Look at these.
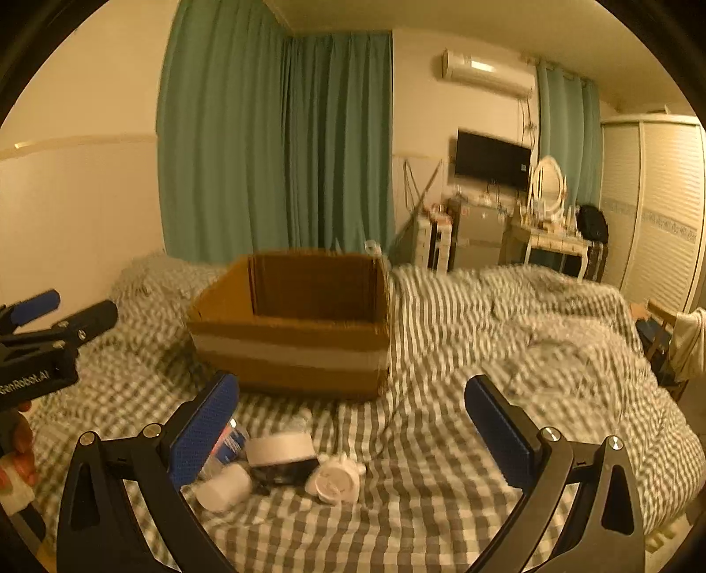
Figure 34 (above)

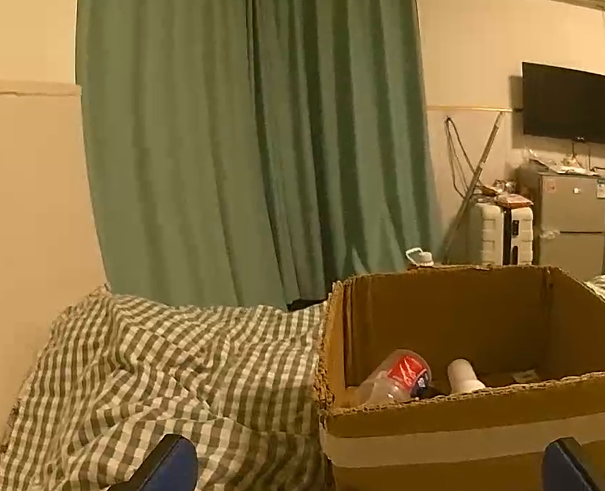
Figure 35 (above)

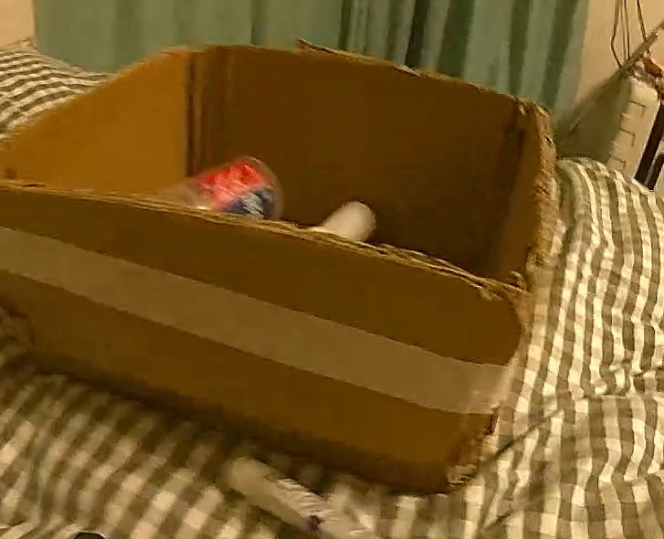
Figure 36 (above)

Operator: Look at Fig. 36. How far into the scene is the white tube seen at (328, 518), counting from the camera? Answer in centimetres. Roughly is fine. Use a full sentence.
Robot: In camera coordinates, the white tube seen at (328, 518) has a depth of 23 centimeters.
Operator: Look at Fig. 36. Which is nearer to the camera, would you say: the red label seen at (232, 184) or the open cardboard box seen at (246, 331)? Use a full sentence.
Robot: Of the red label seen at (232, 184) and the open cardboard box seen at (246, 331), the one in front from the camera's view is the open cardboard box.
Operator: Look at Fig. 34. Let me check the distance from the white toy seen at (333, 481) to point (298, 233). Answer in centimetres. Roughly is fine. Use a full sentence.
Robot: The white toy seen at (333, 481) and point (298, 233) sit about 245 centimeters from each other.
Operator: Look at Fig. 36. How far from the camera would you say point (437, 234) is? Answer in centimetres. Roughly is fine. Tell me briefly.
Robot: From the lens, point (437, 234) is about 44 centimeters away.
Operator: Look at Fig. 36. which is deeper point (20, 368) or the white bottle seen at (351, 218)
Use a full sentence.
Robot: When point (20, 368) and the white bottle seen at (351, 218) are compared by camera distance, the farther is the white bottle seen at (351, 218).
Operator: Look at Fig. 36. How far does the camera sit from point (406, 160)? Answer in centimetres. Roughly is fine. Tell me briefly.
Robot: The range from the camera to point (406, 160) is 42 centimeters.
